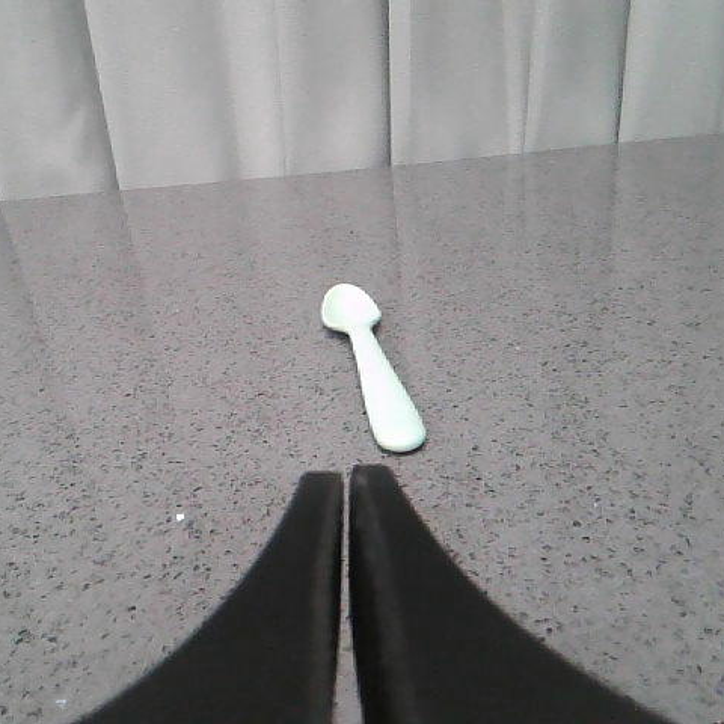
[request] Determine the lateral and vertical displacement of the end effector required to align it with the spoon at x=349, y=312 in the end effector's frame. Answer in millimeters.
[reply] 10 mm to the right, 72 mm down
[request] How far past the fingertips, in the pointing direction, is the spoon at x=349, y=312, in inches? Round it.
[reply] 11 in
